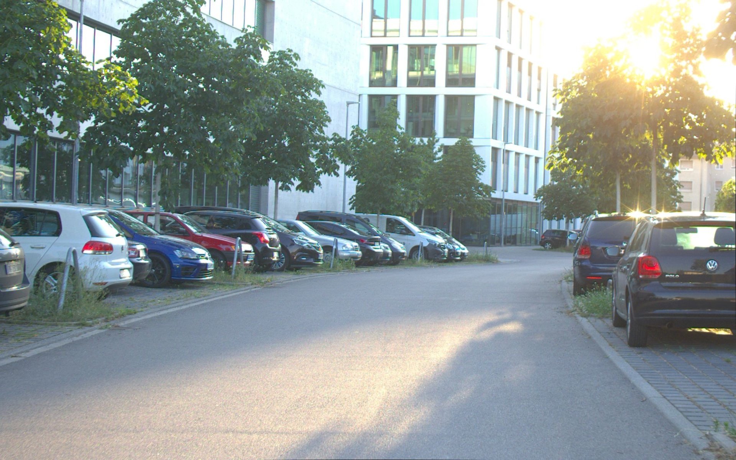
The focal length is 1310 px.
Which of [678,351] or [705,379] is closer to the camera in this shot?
[705,379]

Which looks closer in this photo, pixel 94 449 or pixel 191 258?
pixel 94 449

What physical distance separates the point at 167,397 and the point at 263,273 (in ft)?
56.1

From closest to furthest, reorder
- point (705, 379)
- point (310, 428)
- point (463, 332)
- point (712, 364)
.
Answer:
point (310, 428) → point (705, 379) → point (712, 364) → point (463, 332)

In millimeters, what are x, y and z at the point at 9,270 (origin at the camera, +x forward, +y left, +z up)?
(14265, 3863, -481)

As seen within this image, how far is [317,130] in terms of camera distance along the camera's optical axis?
120ft

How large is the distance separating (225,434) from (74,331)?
7175 millimetres

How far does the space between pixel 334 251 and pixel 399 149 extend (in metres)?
15.2

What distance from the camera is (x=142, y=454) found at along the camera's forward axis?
7.96 meters

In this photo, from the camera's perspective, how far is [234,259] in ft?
88.2

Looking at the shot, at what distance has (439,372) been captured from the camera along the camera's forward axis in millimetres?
12067

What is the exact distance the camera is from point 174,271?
957 inches

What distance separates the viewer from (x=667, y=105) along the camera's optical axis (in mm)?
18140

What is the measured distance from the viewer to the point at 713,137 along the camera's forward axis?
60.3 feet

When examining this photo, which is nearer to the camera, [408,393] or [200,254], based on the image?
[408,393]

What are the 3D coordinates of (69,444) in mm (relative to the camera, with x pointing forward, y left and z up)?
(8201, 1849, -1360)

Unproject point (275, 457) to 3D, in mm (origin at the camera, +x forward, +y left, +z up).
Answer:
(7837, 536, -1378)

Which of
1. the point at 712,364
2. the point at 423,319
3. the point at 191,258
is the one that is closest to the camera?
the point at 712,364

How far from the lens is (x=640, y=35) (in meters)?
18.4

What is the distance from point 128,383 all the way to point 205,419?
2.09 metres

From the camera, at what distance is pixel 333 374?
38.9ft

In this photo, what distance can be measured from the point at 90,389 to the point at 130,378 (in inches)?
29.9

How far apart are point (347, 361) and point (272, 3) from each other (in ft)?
138
